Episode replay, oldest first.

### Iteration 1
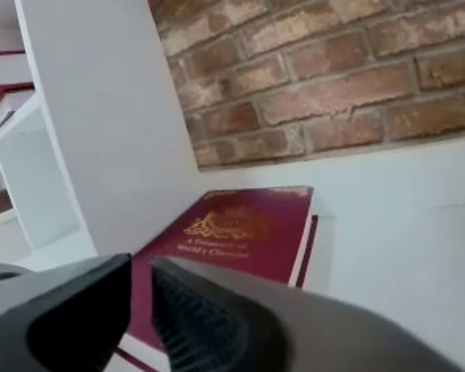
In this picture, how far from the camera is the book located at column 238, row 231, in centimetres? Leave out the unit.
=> 27.3
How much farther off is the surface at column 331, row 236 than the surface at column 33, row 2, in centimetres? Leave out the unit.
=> 17.1
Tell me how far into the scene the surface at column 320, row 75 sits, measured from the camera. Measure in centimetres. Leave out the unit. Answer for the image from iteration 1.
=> 35.2
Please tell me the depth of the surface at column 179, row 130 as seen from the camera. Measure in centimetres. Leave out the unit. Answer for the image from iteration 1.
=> 35.6

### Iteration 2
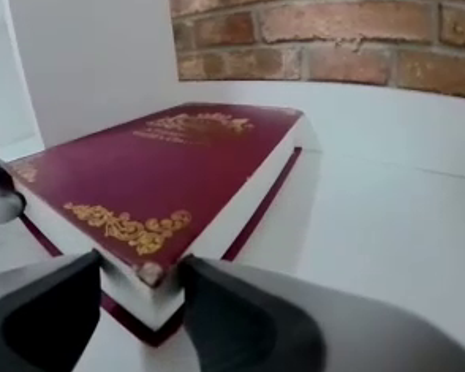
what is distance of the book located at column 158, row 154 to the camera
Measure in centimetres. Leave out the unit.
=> 15.9
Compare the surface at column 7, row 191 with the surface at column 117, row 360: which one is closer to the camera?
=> surface at column 117, row 360
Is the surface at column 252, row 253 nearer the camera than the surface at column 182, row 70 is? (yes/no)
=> Yes
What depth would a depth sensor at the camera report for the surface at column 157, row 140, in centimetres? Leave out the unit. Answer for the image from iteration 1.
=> 30.7
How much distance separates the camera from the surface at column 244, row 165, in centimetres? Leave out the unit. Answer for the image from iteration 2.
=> 15.5
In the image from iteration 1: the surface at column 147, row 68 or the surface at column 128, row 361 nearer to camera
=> surface at column 128, row 361
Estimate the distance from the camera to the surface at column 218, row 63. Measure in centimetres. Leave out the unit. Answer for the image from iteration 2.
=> 37.5
